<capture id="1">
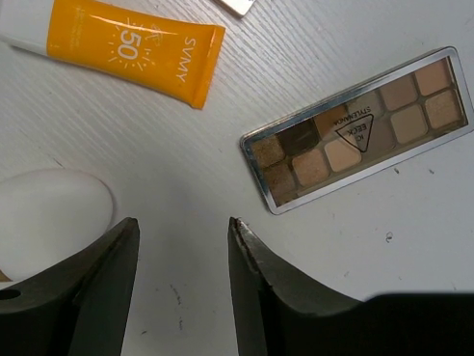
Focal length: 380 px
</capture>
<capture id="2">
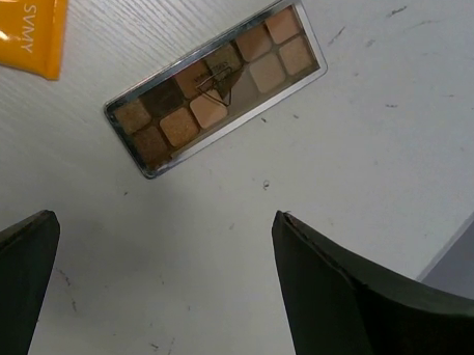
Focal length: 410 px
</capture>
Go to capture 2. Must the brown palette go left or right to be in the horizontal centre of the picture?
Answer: right
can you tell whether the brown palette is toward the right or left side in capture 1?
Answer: right
